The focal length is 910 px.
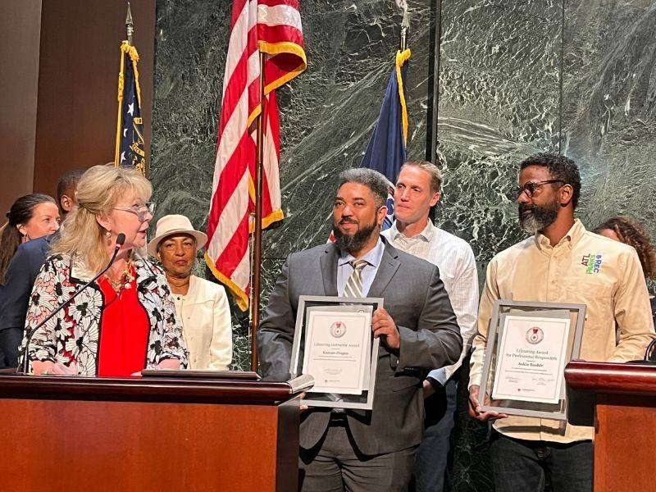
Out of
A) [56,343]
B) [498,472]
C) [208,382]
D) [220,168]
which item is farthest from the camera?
[220,168]

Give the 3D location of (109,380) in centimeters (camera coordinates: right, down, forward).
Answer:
(-62, 38, 258)

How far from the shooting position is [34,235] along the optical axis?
196 inches

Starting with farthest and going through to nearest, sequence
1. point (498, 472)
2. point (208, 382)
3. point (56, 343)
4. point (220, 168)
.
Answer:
point (220, 168), point (498, 472), point (56, 343), point (208, 382)

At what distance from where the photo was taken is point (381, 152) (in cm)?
563

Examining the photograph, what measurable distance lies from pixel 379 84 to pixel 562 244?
7.40 feet

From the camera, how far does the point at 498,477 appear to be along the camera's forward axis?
13.0 ft

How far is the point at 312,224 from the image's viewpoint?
6.06 m

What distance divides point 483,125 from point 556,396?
2429mm

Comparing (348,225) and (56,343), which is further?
(348,225)

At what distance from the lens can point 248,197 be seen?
5.84m

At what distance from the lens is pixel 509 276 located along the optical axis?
13.8ft

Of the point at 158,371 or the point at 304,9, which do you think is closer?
the point at 158,371

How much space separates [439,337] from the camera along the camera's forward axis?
12.6 ft

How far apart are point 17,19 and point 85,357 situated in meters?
4.69

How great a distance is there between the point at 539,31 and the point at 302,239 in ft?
6.55

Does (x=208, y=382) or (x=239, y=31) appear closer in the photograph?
(x=208, y=382)

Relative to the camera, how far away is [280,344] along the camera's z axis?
388cm

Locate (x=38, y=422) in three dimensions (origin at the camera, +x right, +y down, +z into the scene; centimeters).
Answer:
(-83, 50, 260)

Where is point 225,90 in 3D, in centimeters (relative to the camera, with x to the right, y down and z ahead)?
(-67, -102, 596)

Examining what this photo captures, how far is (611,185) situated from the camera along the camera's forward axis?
538cm

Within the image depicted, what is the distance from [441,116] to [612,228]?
130 centimetres

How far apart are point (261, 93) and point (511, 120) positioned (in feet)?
5.25
